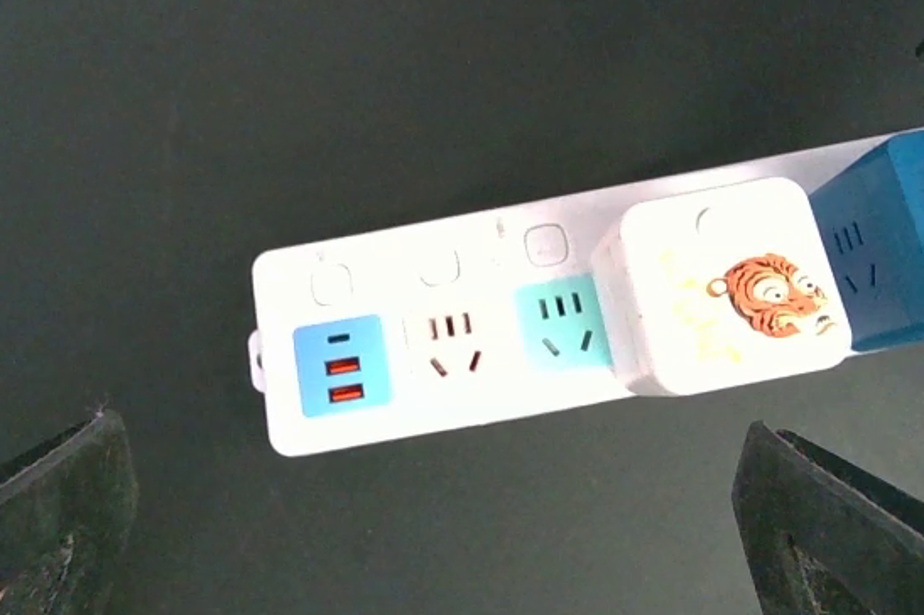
how much left or right till im lined up with the blue cube at (892, 213)
Report lengths in centimeters.

13.3 to the right

Quick check: fingertips to the blue cube at (892, 213), along the approach axis, how far in centimeters? Number only.

10.6

